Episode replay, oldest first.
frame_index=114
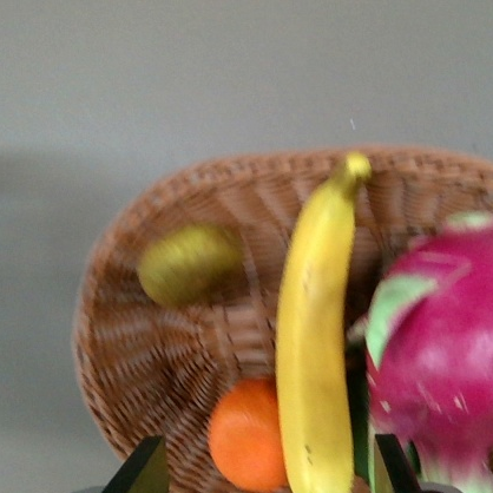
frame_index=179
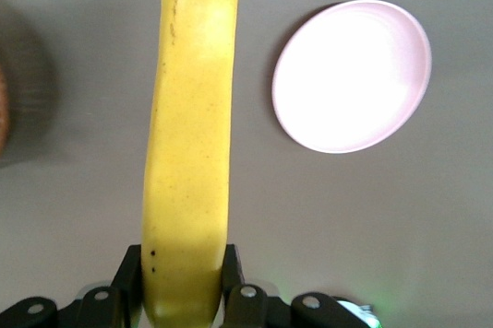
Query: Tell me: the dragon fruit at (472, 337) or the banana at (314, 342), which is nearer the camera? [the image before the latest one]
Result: The dragon fruit.
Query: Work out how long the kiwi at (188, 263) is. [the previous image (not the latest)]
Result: Roughly 7 cm at its longest.
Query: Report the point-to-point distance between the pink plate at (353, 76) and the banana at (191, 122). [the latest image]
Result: About 38 cm apart.
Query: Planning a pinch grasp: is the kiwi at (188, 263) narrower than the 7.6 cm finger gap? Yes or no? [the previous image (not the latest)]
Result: Yes
